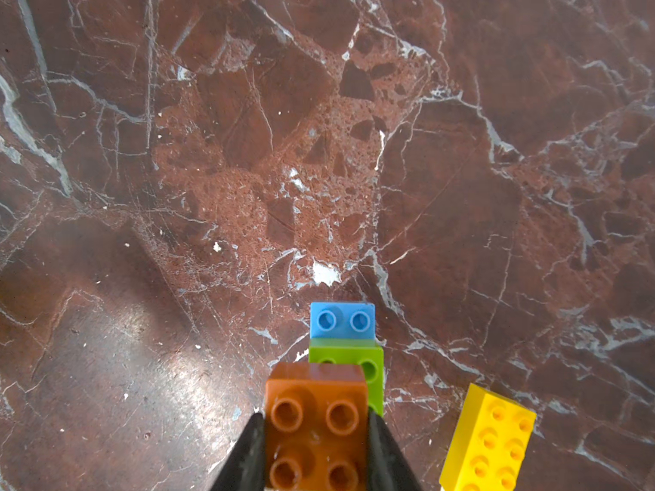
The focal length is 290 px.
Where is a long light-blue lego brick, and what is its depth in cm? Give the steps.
Location: (338, 319)
Opposite edges: (310, 320), (375, 321)
Apparent size = √((375 − 310)² + (321 − 320)²) = 65 px
True size ≈ 3.1 cm
Distance from the camera = focal length × true size / apparent size = 290 × 3.1 / 65 = 13.8 cm
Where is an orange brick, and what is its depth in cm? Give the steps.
Location: (316, 406)
Opposite edges: (265, 426), (367, 429)
Apparent size = √((367 − 265)² + (429 − 426)²) = 102 px
True size ≈ 3.1 cm
Distance from the camera = focal length × true size / apparent size = 290 × 3.1 / 102 = 8.8 cm
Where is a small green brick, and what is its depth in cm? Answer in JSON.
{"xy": [364, 356], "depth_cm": 12.2}
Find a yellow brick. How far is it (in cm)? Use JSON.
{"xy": [493, 431], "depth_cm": 17.3}
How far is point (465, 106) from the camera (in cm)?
20.6
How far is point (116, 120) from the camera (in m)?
0.213
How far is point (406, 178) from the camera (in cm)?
20.4
